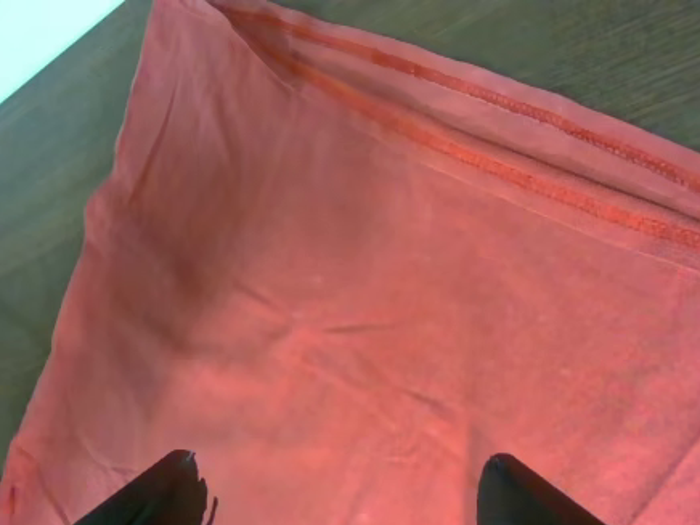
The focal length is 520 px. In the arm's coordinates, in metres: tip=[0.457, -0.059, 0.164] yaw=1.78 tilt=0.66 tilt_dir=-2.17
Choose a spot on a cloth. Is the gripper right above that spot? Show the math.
Cloth: pixel (419, 275)
Going straight down, the gripper lands at: (513, 372)
Offset right in the picture ≈ -0.047 m
Offset up in the picture ≈ 0.046 m
Picture right, in the arm's axes = (cos(yaw), sin(yaw)) = (cos(1.78), sin(1.78)) = (-0.208, 0.978)
Picture up, in the arm's axes = (-sin(yaw), cos(yaw)) = (-0.978, -0.208)
Move = offset right · picture right + offset up · picture up = -0.047 · (-0.208, 0.978) + 0.046 · (-0.978, -0.208) = (-0.035, -0.056) m
Target = tip + move = (0.457, -0.059) + (-0.035, -0.056) = (0.422, -0.115) m
Distance to move = √((-0.035)² + (-0.056)²) = 0.066 m
Lined up (within 0.02 m)? 0.066 ≥ 0.02, so no
